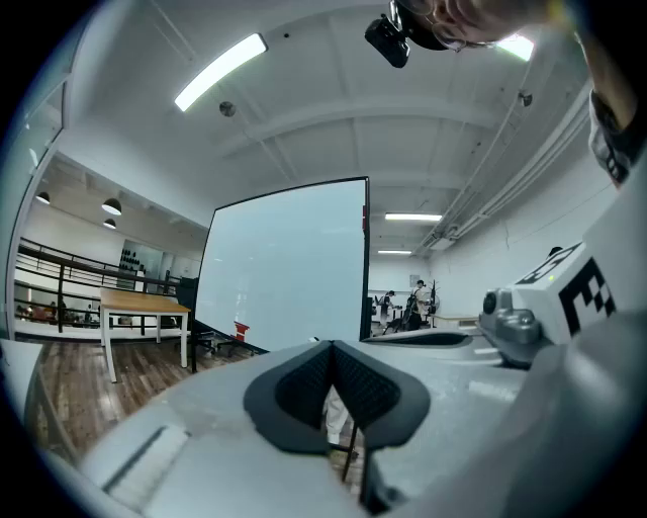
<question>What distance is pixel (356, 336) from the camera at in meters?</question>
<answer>About 0.6 m.</answer>
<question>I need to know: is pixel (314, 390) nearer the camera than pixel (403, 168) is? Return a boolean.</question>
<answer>True</answer>
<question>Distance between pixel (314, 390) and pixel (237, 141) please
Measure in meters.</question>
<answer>About 3.3 m.</answer>
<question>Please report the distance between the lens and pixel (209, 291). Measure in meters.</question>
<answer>About 0.9 m.</answer>
